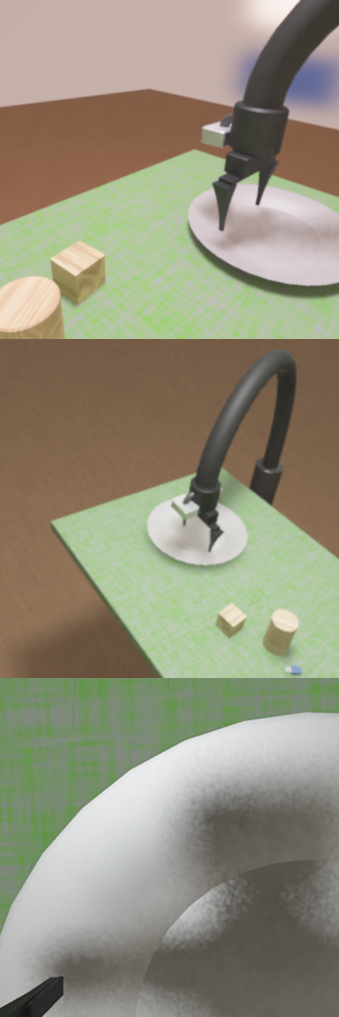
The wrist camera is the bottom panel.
camera-to-point at (116, 1009) distance ... 13.7 cm
depth at the point at (214, 814) ... 12.0 cm
camera depth of the point at (278, 756) ... 11.1 cm
the point at (97, 834) camera depth ... 12.3 cm
true distance the point at (278, 756) to the point at (286, 843) ... 3.5 cm
straight-line distance the point at (116, 1009) to the point at (214, 814) ... 9.2 cm
distance from camera to the point at (270, 722) ... 10.8 cm
